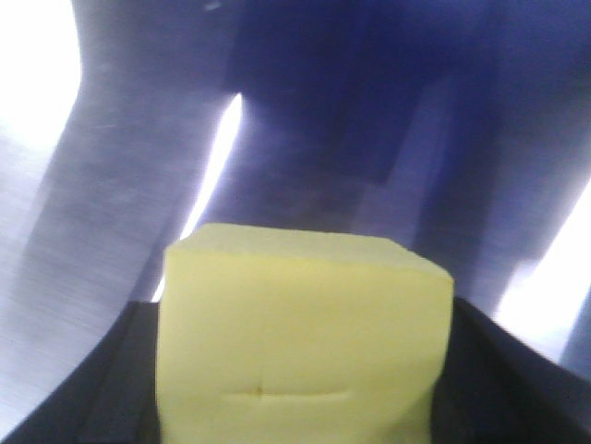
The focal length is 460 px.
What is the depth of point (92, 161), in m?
0.254
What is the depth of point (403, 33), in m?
0.276
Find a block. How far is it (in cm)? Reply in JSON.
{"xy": [300, 333], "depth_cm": 7.8}
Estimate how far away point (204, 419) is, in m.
0.078
